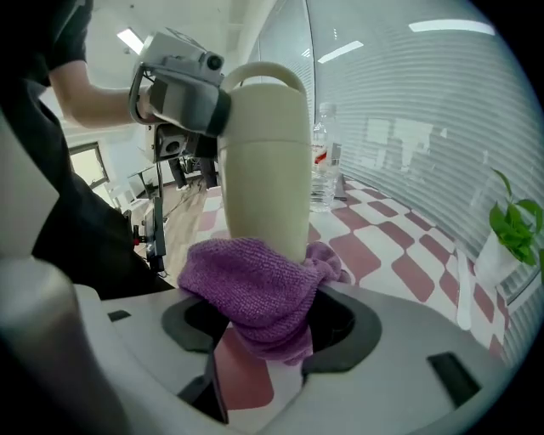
Tell me the distance from the viewpoint to the purple cloth at 255,292. Roughly is fine. Use a full sentence. Answer: Seen from the camera, the purple cloth at 255,292 lies at a depth of 66 mm.
Range to the spot at 240,203? Roughly is fine. Use a full sentence. Answer: Seen from the camera, the spot at 240,203 lies at a depth of 66 mm.
I'd like the distance from the camera to the spot at 350,146. Roughly is fine. Use a full sentence. Answer: The distance from the camera to the spot at 350,146 comes out to 492 mm.
Which has the larger depth value, the spot at 336,163 or the spot at 184,285? Use a full sentence. Answer: Between the spot at 336,163 and the spot at 184,285, the one lying at greater depth is the spot at 336,163.
Need to know the nearer one: the spot at 272,214 or the spot at 200,185. Use a full sentence. Answer: Of the spot at 272,214 and the spot at 200,185, the camera is closer to the spot at 272,214.
From where this photo was taken, how far away is the spot at 268,231? Roughly is fine. Use a full sentence. Answer: The spot at 268,231 sits 77 mm from the camera.
How long would a straight line from the spot at 272,214 to the purple cloth at 255,292 be? Roughly is fine. Use a full sentence. Answer: Taking depth into account, the spot at 272,214 and the purple cloth at 255,292 are 47 mm apart.
